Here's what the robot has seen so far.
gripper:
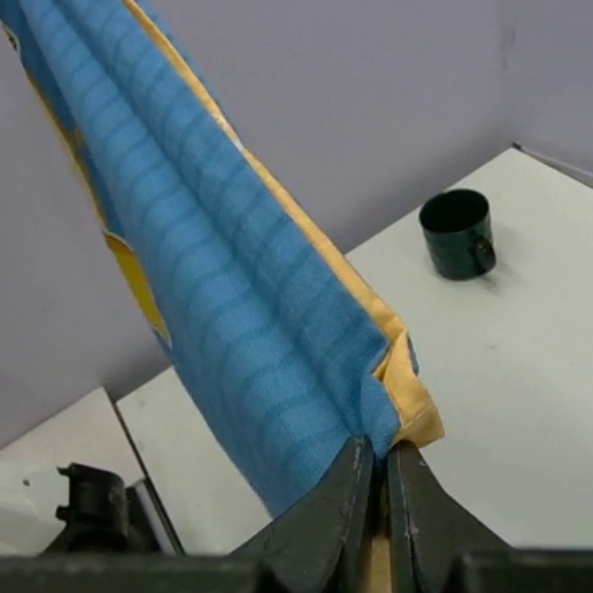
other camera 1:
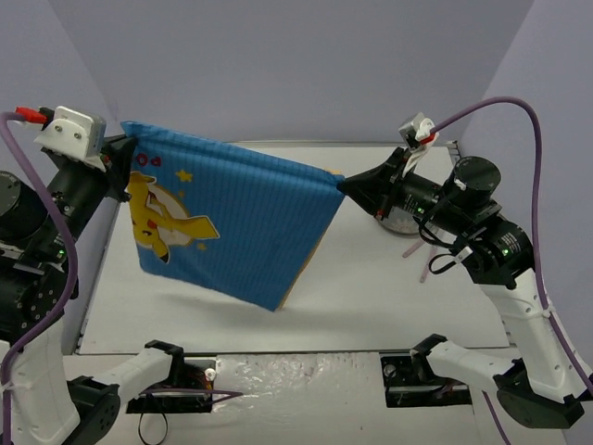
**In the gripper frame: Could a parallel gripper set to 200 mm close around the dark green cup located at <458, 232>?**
yep

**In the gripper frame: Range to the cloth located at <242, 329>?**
about 182 mm

